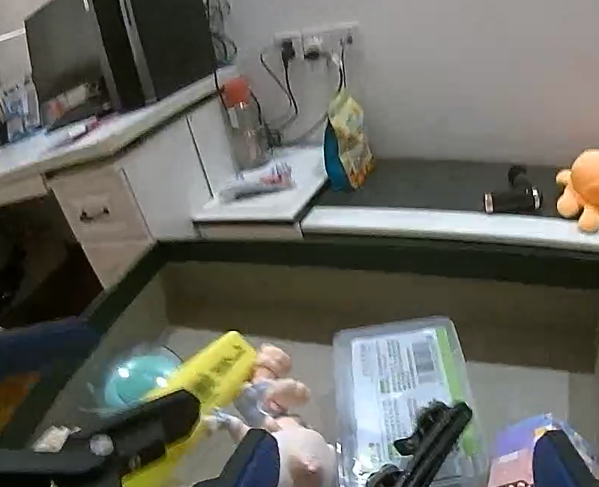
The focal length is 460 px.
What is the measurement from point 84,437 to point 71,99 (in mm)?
1785

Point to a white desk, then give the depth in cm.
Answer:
(98, 152), 94.1 cm

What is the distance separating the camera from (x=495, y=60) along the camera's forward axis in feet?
3.26

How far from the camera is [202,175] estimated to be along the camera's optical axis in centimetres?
119.0

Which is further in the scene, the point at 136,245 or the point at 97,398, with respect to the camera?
the point at 136,245

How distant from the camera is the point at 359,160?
45.82 inches

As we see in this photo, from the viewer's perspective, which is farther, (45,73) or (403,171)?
(45,73)

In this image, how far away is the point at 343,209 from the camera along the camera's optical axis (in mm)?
1059

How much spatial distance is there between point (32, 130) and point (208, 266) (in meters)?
1.96

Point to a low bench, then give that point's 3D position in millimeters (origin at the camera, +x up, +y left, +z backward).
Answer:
(563, 235), at (30, -501, -789)

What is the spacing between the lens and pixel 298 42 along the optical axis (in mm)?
1188

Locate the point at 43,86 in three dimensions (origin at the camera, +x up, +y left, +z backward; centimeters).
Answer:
(60.5, 96.9, -146.3)

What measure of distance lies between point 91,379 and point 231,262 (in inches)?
4.39

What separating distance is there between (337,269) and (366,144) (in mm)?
984

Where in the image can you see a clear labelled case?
(405, 400)

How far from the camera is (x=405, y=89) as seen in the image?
1141mm

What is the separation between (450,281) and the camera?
227mm

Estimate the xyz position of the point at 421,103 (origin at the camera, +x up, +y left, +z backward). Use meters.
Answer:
(0.373, -0.300, -1.142)

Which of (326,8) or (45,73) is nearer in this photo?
(326,8)

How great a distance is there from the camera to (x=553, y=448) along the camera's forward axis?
0.09 metres
